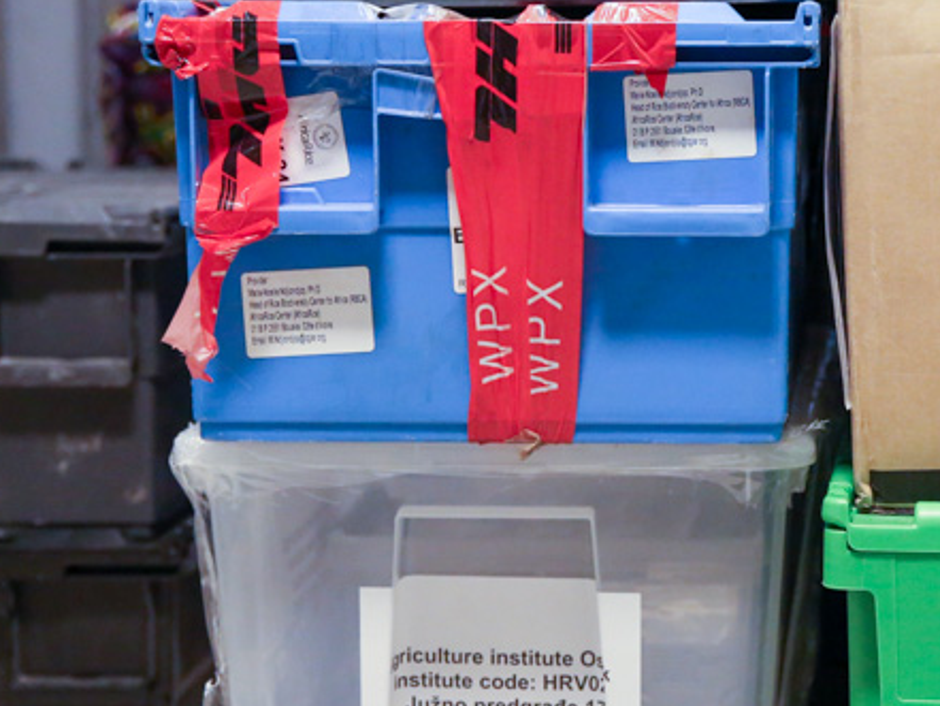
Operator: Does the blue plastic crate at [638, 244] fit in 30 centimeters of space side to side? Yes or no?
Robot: no
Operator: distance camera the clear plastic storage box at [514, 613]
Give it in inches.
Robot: about 68.1 inches
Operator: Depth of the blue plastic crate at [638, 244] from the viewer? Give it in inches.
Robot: about 65.6 inches
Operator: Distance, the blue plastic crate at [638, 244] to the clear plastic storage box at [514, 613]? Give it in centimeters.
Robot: about 25.3 centimeters
